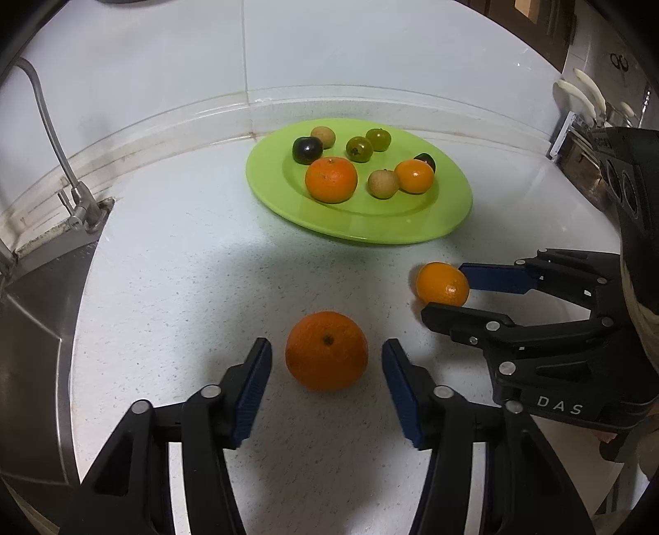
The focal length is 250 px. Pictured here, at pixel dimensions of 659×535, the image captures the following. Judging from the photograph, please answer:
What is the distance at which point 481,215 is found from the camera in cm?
21.9

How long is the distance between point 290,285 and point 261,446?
99 mm

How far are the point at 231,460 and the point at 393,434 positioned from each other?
0.086 m

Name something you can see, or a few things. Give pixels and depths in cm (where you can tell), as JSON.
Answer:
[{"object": "large orange", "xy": [326, 350], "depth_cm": 10.4}, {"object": "utensil rack", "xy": [585, 123]}, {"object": "green plate", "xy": [371, 234], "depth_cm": 16.5}]

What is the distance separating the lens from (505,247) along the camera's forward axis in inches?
7.73

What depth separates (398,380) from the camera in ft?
0.292

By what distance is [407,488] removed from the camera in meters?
0.094

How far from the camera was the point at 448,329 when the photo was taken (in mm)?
126

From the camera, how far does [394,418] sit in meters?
0.117

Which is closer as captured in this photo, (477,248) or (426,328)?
(426,328)

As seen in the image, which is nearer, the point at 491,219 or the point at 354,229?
the point at 354,229

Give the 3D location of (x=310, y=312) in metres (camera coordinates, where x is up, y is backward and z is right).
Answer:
(-0.020, -0.151, -0.010)

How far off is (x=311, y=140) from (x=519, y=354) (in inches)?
9.20

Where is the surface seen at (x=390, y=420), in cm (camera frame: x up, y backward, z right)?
(-7.5, -11.7, 3.4)

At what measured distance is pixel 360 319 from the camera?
14.9 centimetres

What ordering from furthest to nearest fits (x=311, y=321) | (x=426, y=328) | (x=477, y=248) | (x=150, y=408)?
(x=477, y=248) > (x=426, y=328) > (x=311, y=321) > (x=150, y=408)

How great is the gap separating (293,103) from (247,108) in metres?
0.058

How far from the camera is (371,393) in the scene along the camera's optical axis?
0.410 ft
